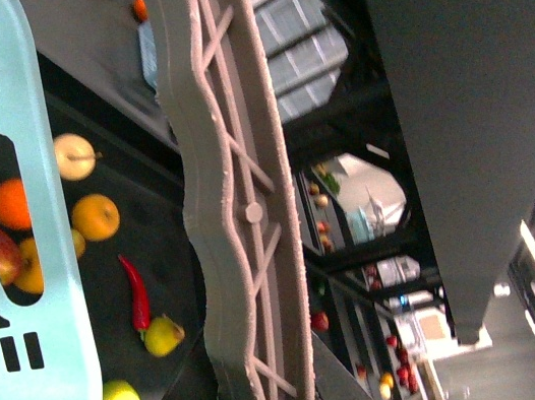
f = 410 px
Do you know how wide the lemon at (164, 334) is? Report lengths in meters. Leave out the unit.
0.062
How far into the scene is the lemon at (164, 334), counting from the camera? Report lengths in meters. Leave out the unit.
0.767
